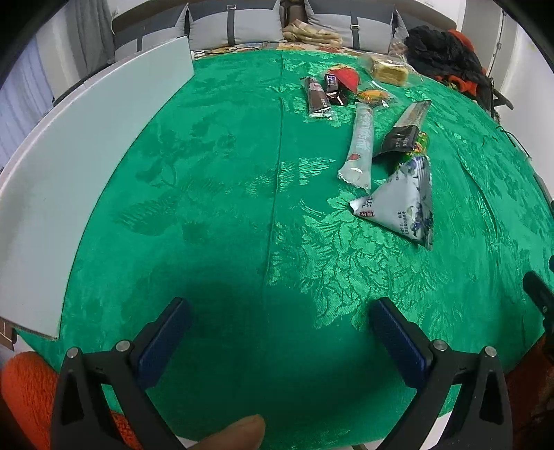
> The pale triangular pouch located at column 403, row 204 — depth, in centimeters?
11.6 centimeters.
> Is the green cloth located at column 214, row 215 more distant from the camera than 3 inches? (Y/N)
Y.
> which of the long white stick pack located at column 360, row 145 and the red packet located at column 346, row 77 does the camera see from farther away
The red packet.
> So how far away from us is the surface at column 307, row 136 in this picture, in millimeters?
186 millimeters.
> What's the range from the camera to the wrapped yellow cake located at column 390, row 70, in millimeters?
273 millimeters.
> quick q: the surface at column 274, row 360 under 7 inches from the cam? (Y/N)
Y.
